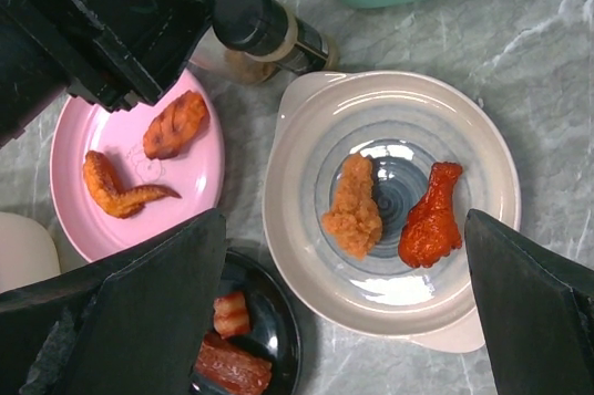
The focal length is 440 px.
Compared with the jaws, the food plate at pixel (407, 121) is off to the right.
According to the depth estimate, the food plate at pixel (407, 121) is thirty-one centimetres from the camera.
